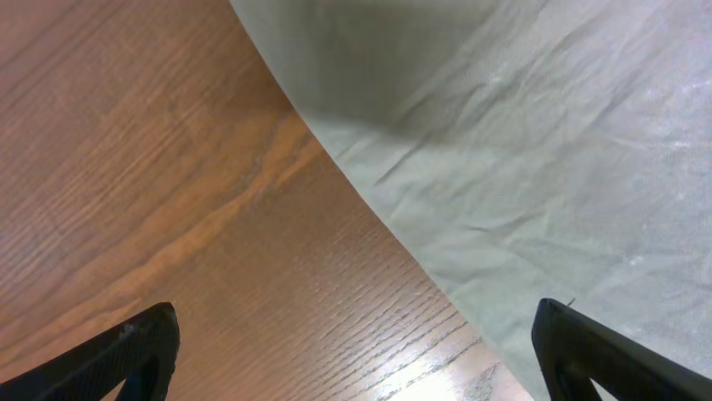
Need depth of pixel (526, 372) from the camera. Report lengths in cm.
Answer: ~22.3 centimeters
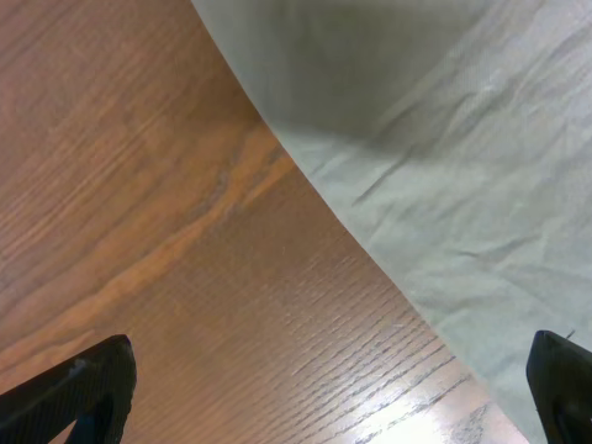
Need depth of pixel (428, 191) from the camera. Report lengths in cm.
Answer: ~21.8 centimeters
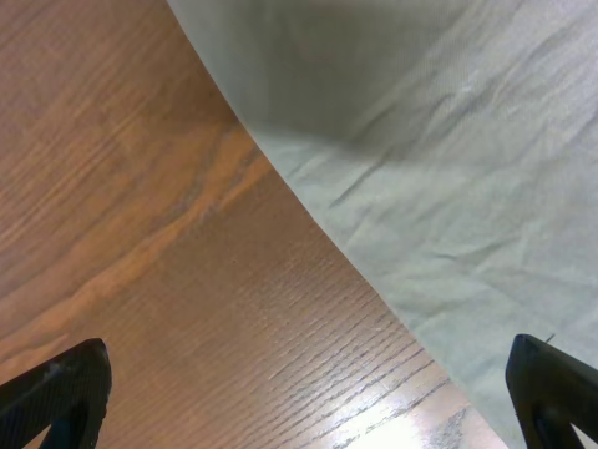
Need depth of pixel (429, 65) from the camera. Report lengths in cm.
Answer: ~20.6 centimeters
